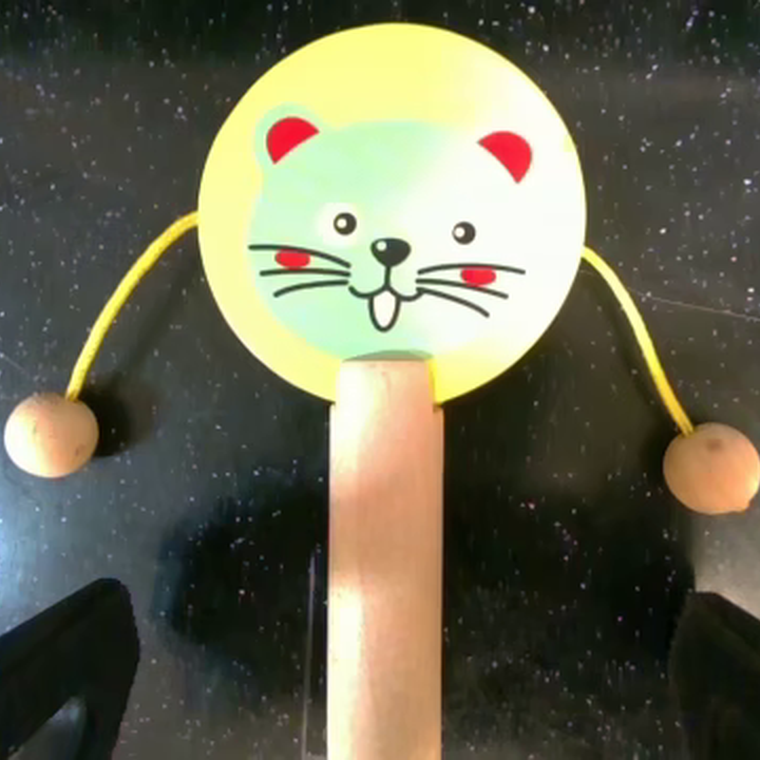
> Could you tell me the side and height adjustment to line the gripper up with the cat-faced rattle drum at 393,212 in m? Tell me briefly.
Approximately 0.00 meters left and 0.05 meters up.
